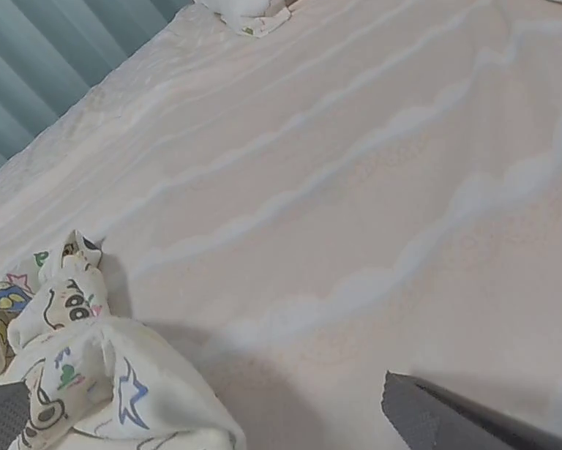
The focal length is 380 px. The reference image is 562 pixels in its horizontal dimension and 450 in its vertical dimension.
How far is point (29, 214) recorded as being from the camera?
1.509 ft

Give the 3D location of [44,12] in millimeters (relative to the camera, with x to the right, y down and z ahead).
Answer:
(-861, -805, 1106)

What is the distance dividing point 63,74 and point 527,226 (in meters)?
1.591

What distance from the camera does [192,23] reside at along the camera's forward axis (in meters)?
0.720

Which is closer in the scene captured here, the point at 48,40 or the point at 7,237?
the point at 7,237

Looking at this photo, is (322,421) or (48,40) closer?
(322,421)

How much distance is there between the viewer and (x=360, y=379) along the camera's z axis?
4.81 inches

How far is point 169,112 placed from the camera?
39.8 centimetres

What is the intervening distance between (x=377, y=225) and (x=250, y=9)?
1.307ft

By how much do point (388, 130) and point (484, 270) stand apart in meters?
0.101

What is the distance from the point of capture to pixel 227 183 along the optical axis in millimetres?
247

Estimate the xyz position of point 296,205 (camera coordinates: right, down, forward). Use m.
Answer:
(0.008, -0.010, 0.200)

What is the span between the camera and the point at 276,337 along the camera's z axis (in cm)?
15.0

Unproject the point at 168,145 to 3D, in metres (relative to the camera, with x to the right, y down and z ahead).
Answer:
(-0.102, -0.073, 0.333)

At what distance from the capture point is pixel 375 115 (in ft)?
0.716

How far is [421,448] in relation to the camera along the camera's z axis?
3.18 inches

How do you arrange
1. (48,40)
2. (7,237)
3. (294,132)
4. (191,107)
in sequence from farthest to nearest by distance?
(48,40), (7,237), (191,107), (294,132)

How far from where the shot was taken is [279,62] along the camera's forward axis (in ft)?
1.137

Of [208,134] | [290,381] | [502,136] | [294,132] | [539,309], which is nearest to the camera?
[539,309]

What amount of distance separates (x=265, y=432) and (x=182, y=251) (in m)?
0.122

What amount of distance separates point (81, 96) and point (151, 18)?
433 mm

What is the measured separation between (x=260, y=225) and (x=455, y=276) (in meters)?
0.104
